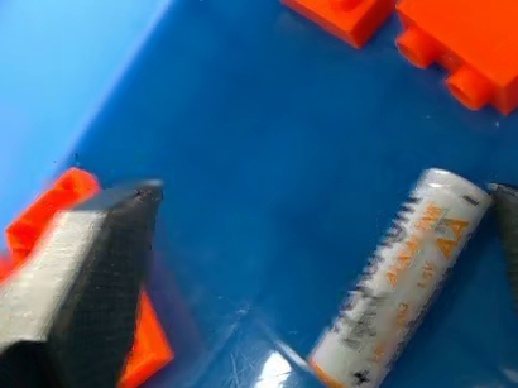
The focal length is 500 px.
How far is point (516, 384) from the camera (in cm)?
9.5
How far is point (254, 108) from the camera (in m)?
0.150
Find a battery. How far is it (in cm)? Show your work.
Location: (397, 281)
Edges: (369, 265), (429, 303)
Size in pixels = sqrt((429 - 369)^2 + (303 - 265)^2) = 71 px
True size ≈ 1.4 cm
Depth = focal length * true size / size in pixels = 500 * 1.4 / 71 = 9.9 cm
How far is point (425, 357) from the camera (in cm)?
10.6
